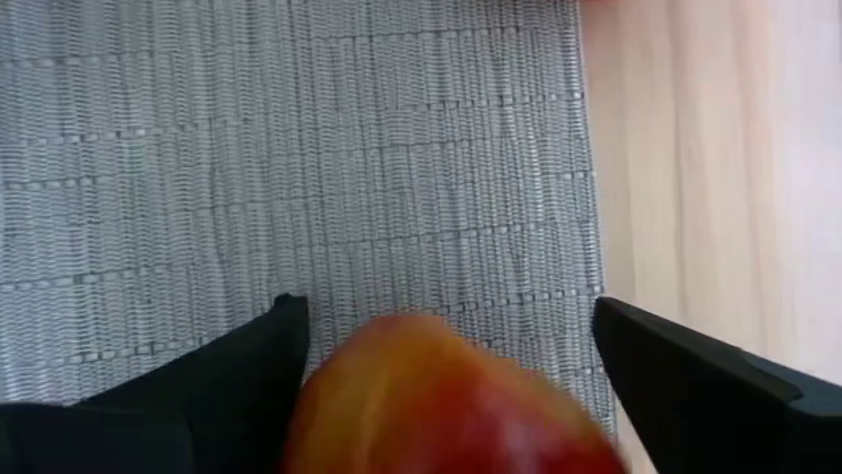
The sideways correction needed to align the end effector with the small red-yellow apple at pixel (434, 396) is 0.008 m to the left.
